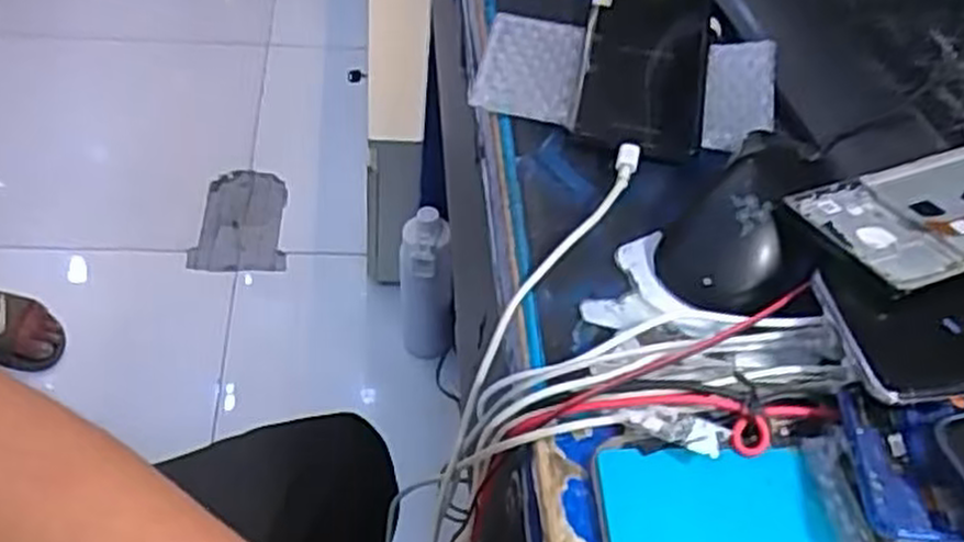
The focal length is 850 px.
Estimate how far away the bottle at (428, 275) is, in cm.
126.5
